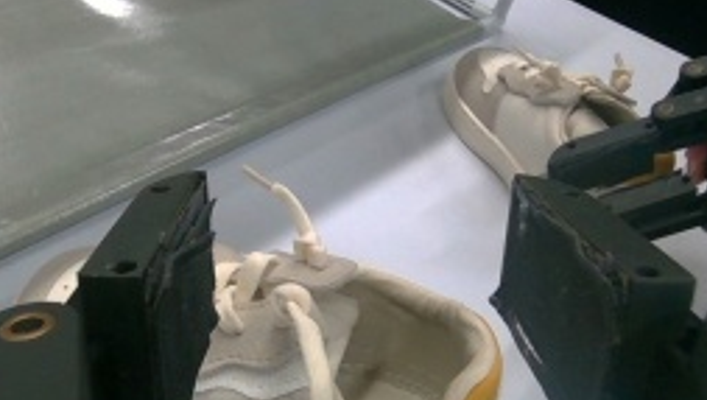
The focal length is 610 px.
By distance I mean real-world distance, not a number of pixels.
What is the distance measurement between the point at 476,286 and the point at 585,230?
19.7 centimetres

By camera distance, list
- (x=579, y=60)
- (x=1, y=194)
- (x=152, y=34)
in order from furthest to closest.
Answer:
(x=579, y=60) > (x=152, y=34) > (x=1, y=194)

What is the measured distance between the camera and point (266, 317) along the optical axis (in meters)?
0.16

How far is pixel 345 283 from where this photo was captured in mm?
187

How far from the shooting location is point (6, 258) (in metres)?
0.23

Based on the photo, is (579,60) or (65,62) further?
(579,60)

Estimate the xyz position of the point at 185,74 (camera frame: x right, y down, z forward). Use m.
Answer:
(-0.097, -0.072, 0.347)

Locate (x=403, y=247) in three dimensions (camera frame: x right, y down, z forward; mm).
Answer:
(23, 23, 291)

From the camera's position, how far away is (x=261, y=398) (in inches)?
6.20

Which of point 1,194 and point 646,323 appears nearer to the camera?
point 646,323

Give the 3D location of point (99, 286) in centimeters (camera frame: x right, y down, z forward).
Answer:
(-3.3, 1.1, 7.6)

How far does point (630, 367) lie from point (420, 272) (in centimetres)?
20.0

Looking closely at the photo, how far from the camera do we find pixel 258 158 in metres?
0.31

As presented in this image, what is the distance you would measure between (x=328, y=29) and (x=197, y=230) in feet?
1.14

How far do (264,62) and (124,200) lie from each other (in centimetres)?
14.2

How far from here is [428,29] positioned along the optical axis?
0.46 m

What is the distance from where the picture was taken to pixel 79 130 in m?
0.29

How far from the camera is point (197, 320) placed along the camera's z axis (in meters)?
0.10

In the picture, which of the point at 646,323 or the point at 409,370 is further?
the point at 409,370

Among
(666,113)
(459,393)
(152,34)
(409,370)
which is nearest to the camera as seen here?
(459,393)

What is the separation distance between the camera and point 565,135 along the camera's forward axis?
1.037 feet

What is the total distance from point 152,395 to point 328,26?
0.38m

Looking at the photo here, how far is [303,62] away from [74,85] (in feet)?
0.45
